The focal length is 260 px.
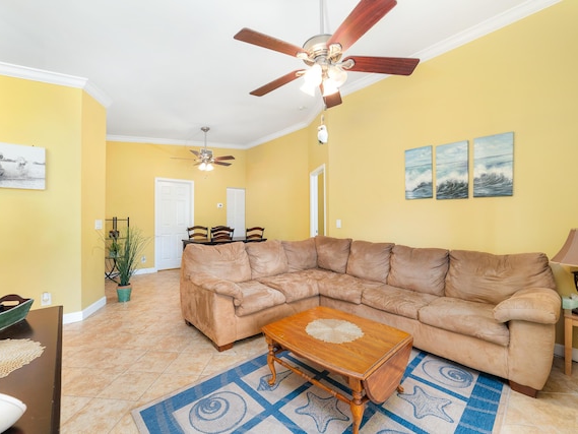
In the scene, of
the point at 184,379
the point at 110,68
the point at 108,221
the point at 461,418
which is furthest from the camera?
the point at 108,221

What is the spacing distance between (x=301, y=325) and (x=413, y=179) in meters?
2.25

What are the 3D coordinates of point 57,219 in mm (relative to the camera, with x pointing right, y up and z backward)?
(-2771, -25, -3098)

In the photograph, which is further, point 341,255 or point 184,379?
point 341,255

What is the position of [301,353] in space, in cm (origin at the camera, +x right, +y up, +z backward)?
(8, -87, -168)

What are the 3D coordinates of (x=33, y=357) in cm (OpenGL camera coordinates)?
(-94, -52, -95)

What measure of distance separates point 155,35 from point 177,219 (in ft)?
14.3

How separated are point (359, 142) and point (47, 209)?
4.04 meters

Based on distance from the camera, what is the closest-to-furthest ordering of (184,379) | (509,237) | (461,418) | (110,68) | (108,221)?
1. (461,418)
2. (184,379)
3. (509,237)
4. (110,68)
5. (108,221)

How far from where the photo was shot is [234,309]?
2.54 meters

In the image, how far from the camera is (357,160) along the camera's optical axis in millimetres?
3841

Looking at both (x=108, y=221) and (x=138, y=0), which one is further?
(x=108, y=221)

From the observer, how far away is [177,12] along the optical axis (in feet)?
7.49

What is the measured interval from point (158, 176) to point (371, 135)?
4717mm

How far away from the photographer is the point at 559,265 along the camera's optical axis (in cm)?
243

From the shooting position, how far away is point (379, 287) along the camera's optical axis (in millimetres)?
2954

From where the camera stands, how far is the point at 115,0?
2134 mm

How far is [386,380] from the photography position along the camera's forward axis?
163 centimetres

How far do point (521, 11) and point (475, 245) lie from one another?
7.21ft

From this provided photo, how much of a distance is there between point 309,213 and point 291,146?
4.97 ft

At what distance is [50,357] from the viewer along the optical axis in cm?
95

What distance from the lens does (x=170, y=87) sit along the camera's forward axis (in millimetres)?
3631

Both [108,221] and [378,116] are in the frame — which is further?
[108,221]
